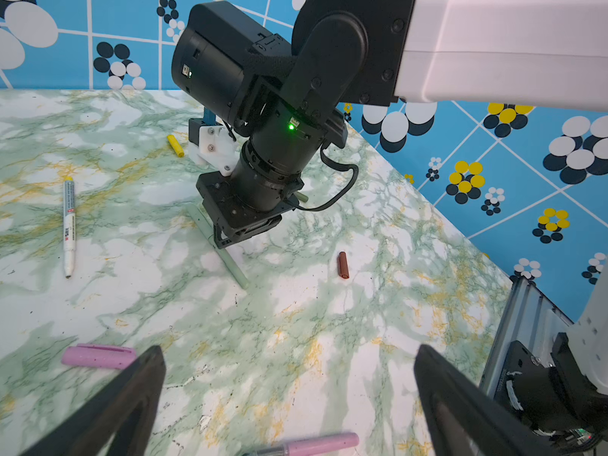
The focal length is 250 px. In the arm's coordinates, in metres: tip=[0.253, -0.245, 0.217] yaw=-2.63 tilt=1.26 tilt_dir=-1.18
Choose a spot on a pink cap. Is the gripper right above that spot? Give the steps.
Pink cap: pixel (91, 355)
Going straight down, the gripper lands at: (205, 431)
Error right in the image ≈ -0.109 m
Error up in the image ≈ 0.044 m
Image right, in the arm's axes = (cos(yaw), sin(yaw)) = (cos(-2.63), sin(-2.63)) = (-0.872, -0.490)
Image up, in the arm's axes = (-sin(yaw), cos(yaw)) = (0.490, -0.872)
Move = error right · image right + error up · image up = -0.109 · (-0.872, -0.490) + 0.044 · (0.490, -0.872) = (0.117, 0.015) m
New position = tip + move = (0.253, -0.245) + (0.117, 0.015) = (0.370, -0.230) m
Length of the move = √(0.117² + 0.015²) = 0.118 m
Lined up (within 0.02 m)? 0.118 ≥ 0.02, so no
